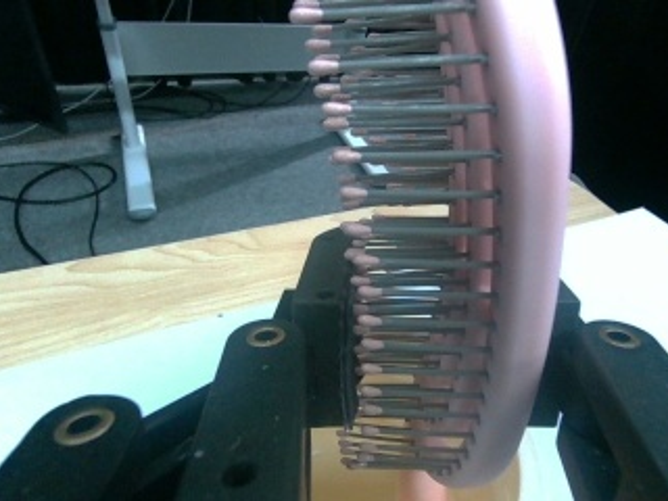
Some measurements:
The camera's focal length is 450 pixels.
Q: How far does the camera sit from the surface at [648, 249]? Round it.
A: Roughly 0.36 m
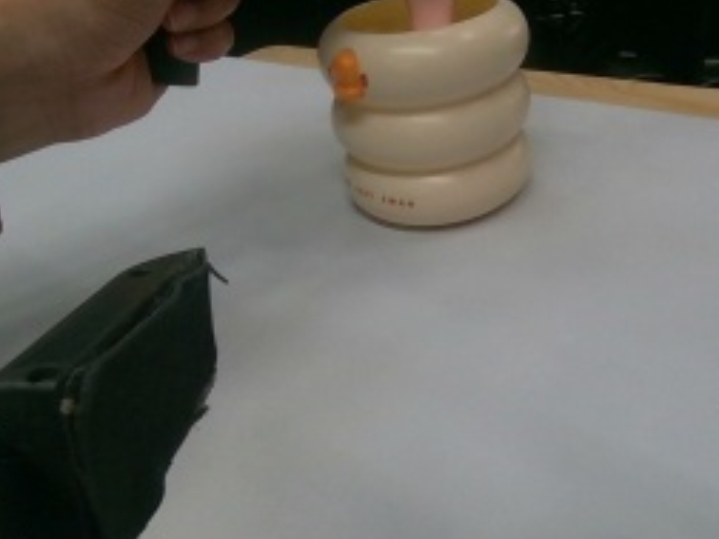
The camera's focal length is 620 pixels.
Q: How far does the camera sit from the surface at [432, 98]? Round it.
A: Roughly 0.27 m
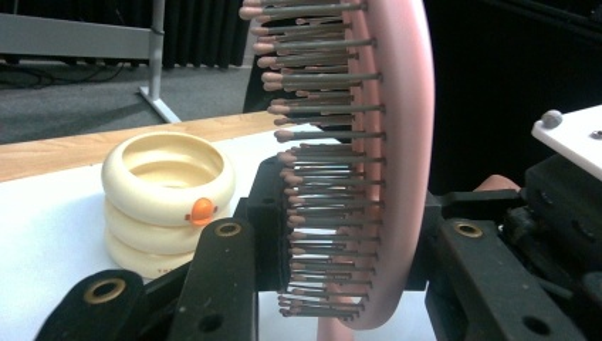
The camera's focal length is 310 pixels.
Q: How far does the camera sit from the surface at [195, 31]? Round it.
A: Roughly 2.13 m
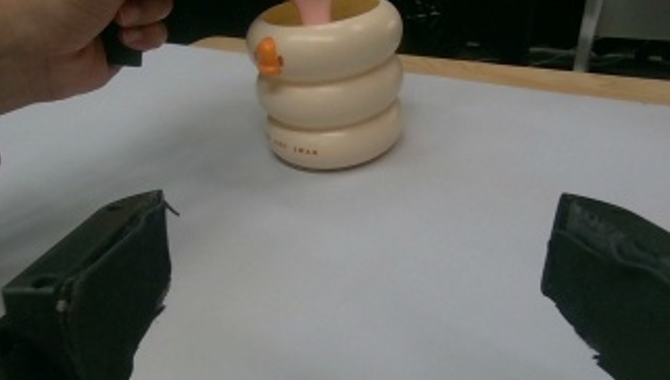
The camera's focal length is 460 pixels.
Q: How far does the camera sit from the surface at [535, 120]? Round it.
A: Roughly 0.34 m
